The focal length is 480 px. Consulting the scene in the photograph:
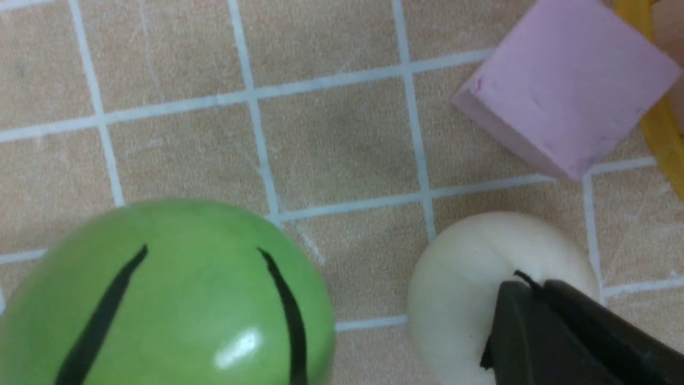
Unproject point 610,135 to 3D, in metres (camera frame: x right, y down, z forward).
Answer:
(0.062, -0.015, 0.113)

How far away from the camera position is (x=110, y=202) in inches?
6.17

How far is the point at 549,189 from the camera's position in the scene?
15.0 cm

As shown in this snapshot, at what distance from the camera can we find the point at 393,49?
148 mm

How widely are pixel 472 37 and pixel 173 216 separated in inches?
4.01

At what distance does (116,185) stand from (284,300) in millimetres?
86

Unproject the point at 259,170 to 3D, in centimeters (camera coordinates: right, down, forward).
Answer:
(-2.7, -0.9, 15.3)

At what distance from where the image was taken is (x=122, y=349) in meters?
0.085

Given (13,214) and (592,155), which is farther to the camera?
(13,214)

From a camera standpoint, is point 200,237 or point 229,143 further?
point 229,143

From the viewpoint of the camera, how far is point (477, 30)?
0.146 metres

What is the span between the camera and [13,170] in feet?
0.516

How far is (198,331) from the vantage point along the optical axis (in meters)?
0.088

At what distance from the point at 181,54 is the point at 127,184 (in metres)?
0.045

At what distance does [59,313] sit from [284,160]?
0.079 metres

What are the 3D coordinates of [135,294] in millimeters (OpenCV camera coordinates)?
(-38, 18, 89)

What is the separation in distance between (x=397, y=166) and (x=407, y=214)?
0.051 ft

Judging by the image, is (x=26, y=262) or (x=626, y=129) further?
(x=26, y=262)

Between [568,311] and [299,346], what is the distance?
0.056 m

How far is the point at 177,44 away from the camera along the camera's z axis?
15.1cm

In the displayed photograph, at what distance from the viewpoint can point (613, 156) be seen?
148mm
